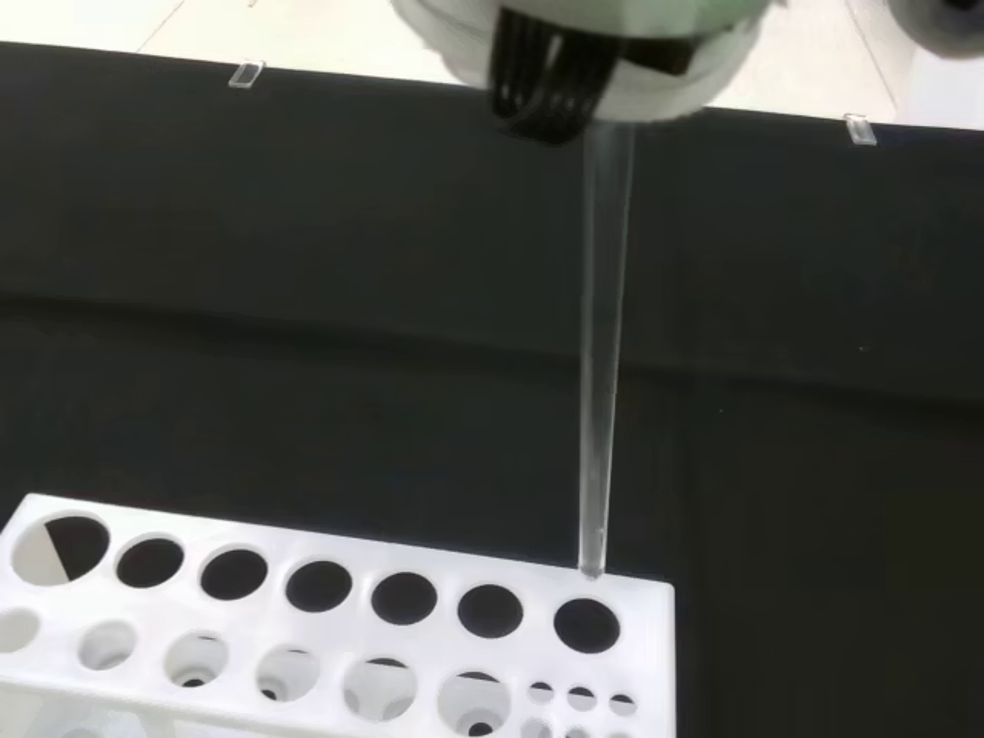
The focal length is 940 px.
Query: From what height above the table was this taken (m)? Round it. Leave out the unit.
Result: 0.35
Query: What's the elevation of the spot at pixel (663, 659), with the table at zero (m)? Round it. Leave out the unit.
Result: 0.09
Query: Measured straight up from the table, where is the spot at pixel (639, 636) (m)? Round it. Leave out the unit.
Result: 0.09
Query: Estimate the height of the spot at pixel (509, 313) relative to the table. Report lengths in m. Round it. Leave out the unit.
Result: 0.00
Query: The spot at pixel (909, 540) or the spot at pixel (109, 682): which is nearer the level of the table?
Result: spot at pixel (909, 540)
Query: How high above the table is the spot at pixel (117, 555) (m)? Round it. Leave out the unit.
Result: 0.08
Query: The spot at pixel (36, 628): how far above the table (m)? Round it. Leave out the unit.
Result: 0.08
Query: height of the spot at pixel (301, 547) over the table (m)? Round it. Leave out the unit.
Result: 0.08
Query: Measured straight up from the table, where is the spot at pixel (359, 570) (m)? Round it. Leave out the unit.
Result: 0.08
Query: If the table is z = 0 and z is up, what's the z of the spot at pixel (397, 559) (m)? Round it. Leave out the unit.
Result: 0.08
